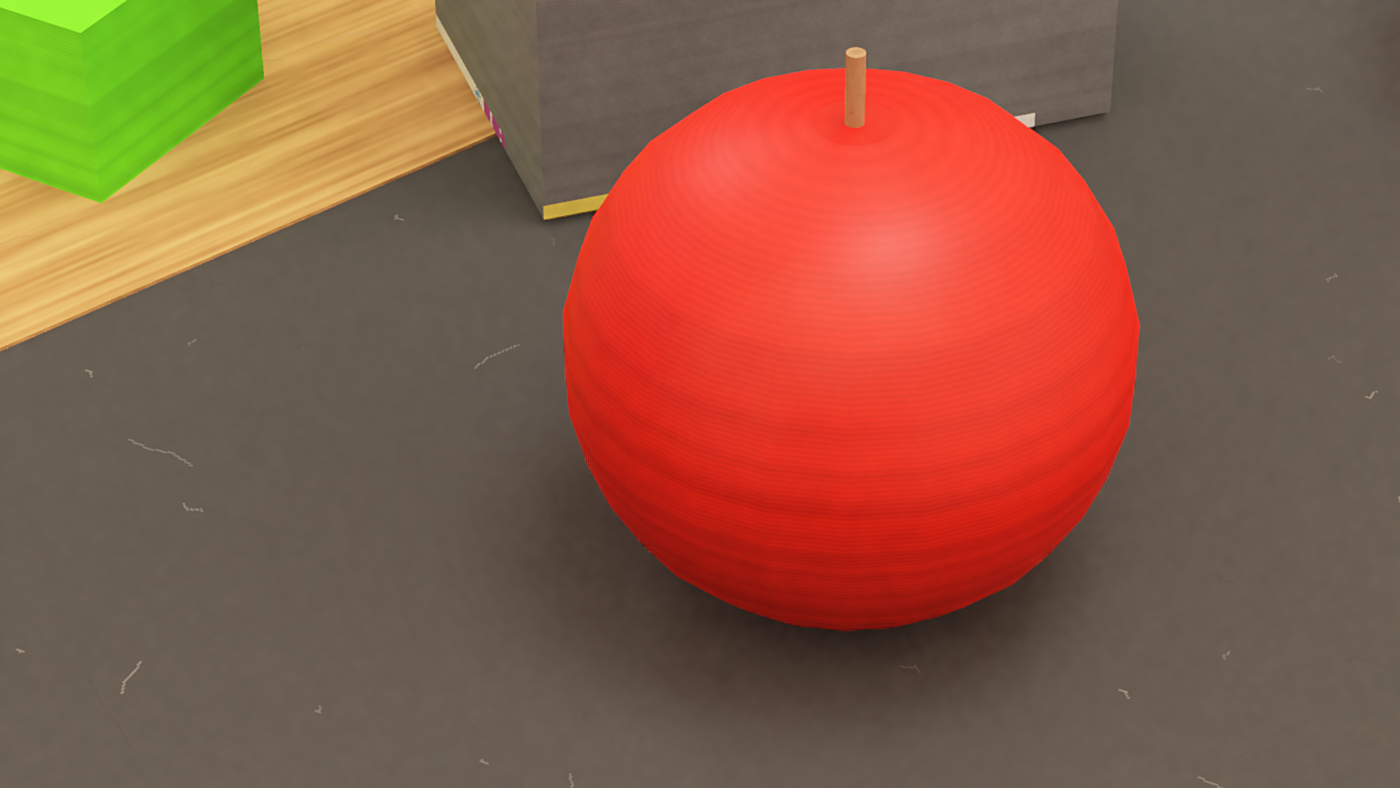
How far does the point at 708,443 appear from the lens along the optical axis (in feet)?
1.484

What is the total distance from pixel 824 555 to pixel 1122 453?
80mm

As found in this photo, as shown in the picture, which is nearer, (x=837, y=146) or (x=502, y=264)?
(x=837, y=146)

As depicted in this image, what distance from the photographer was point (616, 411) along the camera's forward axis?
46.2cm

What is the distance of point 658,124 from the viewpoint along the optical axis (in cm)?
56.4

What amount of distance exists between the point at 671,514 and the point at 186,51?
0.158 m

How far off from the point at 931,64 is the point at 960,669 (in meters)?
0.127

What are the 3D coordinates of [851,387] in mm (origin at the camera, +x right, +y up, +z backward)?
(18, 1, -445)

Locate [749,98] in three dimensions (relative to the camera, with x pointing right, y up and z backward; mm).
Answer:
(6, 38, -472)

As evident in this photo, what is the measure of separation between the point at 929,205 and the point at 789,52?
0.118 m

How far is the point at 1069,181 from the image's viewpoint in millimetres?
470

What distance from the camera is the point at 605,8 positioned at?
21.63 inches

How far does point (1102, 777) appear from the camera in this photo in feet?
1.529

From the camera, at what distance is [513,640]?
48.8 cm

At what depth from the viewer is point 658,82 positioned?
560mm

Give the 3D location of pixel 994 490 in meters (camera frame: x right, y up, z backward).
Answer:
(0.036, -0.012, -0.454)

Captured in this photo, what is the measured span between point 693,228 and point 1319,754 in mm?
105

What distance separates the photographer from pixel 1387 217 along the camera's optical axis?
56.9 cm

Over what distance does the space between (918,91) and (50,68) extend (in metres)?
0.157

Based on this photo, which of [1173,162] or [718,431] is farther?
[1173,162]
